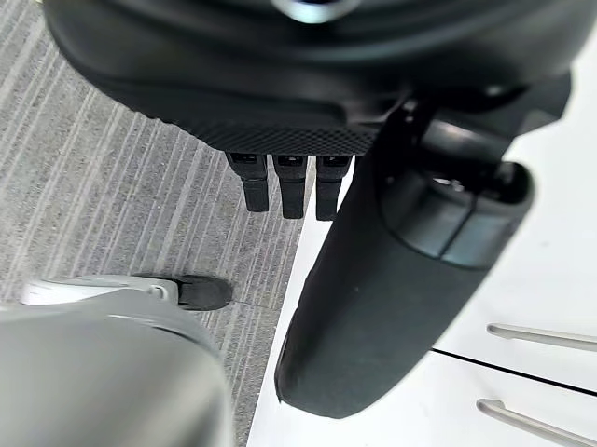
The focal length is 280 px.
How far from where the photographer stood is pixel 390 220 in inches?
1.70

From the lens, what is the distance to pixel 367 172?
1.84 inches

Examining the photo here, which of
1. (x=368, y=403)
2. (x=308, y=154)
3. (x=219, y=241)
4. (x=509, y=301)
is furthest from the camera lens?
(x=219, y=241)

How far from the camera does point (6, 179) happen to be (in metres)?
0.449

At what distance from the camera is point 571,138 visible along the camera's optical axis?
0.240 m

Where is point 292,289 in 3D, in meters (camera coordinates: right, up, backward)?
(-0.043, -0.122, -0.635)

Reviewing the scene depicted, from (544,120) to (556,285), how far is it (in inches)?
9.11

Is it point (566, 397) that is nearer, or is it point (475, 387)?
point (566, 397)

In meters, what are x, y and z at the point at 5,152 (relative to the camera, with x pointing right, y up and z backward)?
(-0.509, 0.138, -0.449)

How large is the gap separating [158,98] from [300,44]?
29mm

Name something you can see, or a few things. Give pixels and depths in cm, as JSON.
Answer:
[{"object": "grey floor", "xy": [113, 205], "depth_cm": 51.4}]

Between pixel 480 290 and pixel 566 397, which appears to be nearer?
pixel 566 397

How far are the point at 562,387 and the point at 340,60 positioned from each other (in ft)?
0.890

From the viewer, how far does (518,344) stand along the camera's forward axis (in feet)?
0.754

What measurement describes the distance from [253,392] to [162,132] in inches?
22.72

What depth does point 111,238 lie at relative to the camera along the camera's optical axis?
0.508m

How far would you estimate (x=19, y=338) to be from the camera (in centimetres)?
8.6

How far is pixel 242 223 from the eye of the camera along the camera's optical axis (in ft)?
2.037
